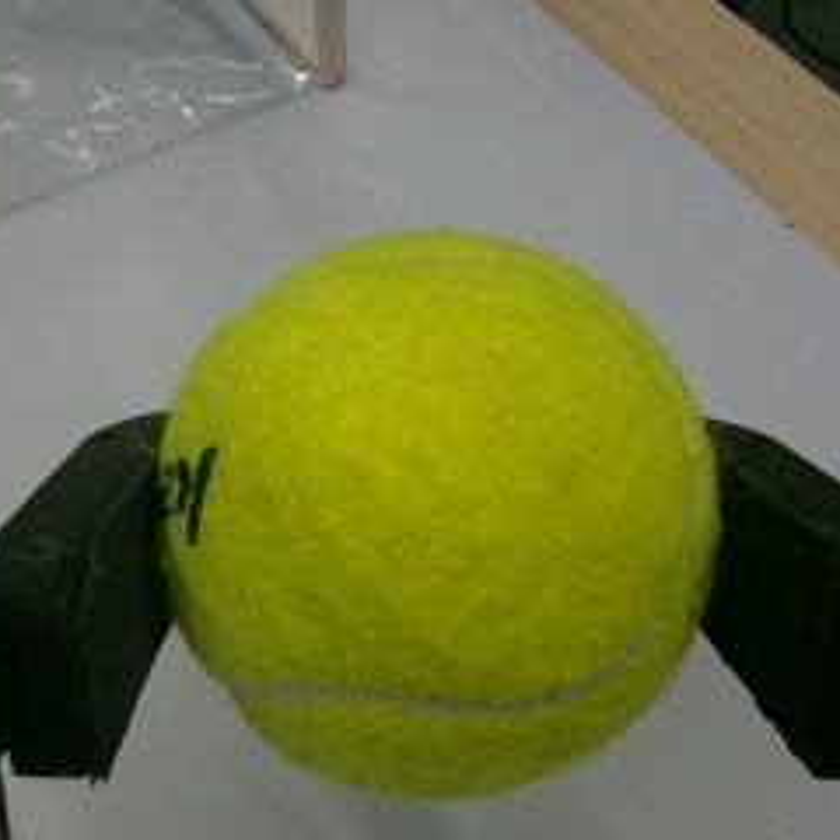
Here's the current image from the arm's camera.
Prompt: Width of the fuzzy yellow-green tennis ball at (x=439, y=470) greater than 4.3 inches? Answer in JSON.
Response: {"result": false}

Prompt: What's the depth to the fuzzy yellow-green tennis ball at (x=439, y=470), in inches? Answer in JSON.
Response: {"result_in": 2.8}

